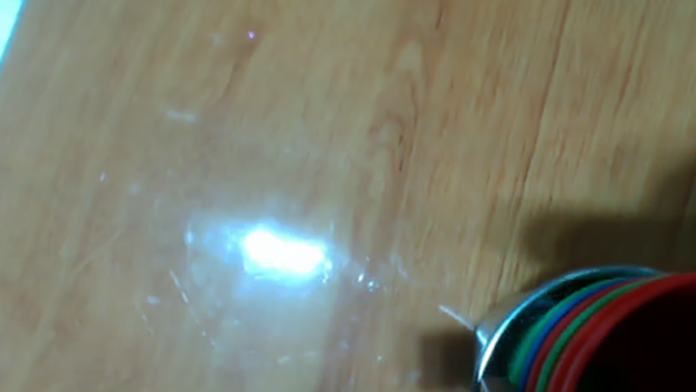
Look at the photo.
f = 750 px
The distance from the camera to the spot at x=402, y=338 is 36.0 cm.
Along the camera's viewing axis, the spot at x=424, y=81 is 37.0 cm out.
The range from the camera to the spot at x=543, y=111 is 36.6 cm.
distance from the spot at x=543, y=111 to the spot at x=402, y=338 is roughly 13.1 cm
The camera's distance to the spot at x=95, y=81 comes out to 37.7 cm.
As far as I can tell, the spot at x=319, y=232 is 36.6 cm from the camera.
